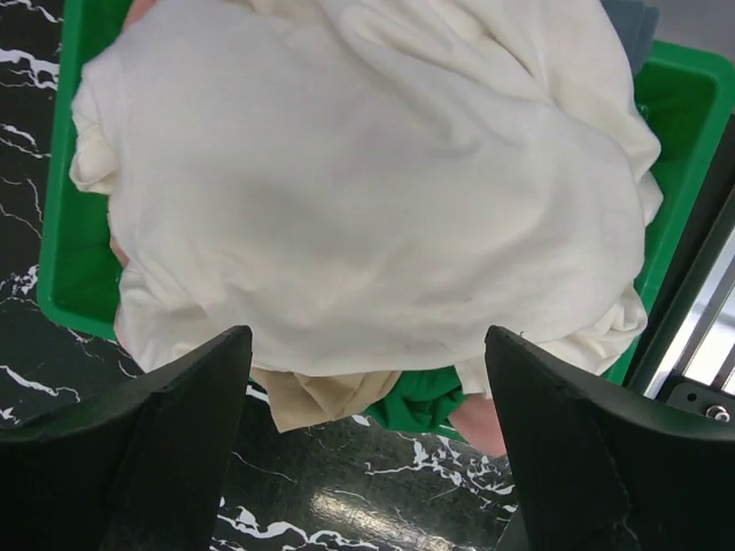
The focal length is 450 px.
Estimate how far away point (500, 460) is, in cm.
34.8
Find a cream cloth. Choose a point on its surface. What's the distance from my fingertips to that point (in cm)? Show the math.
Where the fingertips would meet: pixel (366, 339), depth ≈ 14.9 cm
Cream cloth: pixel (365, 180), depth ≈ 19.2 cm
Ahead = object depth - fingertip depth = 19.2 - 14.9 = 4.3 cm
Right of the fingertips ≈ -0.1 cm
Down from the fingertips ≈ -6.2 cm
Distance = sqrt(ahead^2 + right^2 + down^2) = sqrt(4.3^2 + (-0.1)^2 + (-6.2)^2) = 7.5 cm
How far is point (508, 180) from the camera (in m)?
0.19
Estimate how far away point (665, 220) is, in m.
0.25
